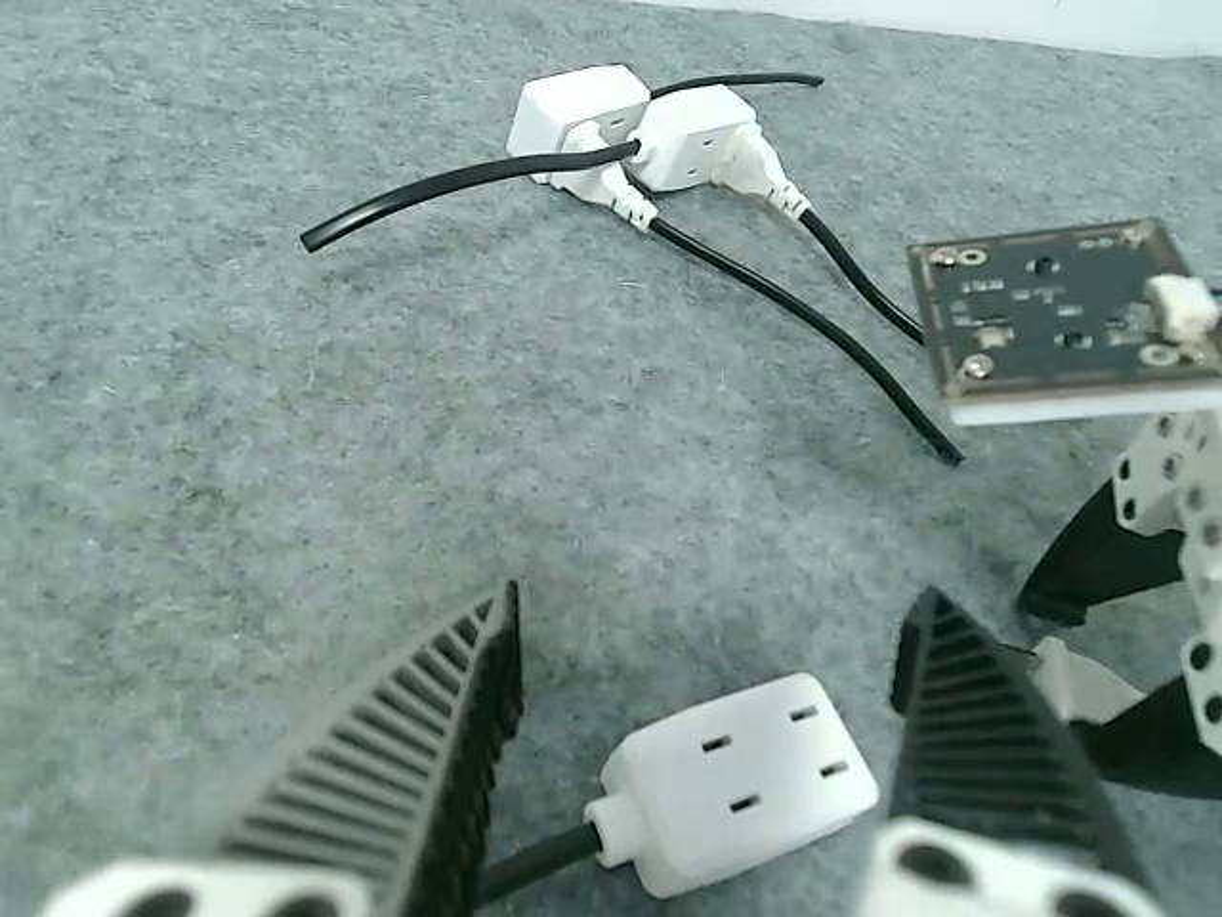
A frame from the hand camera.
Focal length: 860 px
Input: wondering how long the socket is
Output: 2.2 inches
